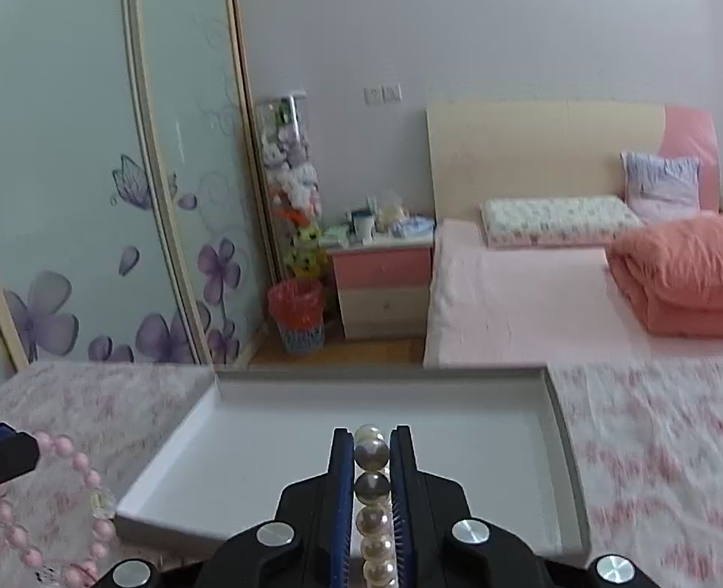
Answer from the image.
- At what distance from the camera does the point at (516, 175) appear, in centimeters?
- Close to 206.5 cm.
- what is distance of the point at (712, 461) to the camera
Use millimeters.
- 273 mm or so.
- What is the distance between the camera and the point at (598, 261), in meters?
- Estimated at 1.529 m.
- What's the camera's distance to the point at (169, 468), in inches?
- Roughly 14.3 in from the viewpoint.
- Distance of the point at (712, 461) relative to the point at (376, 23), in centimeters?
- My estimate is 226.5 cm.
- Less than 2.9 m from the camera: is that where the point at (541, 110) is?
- yes
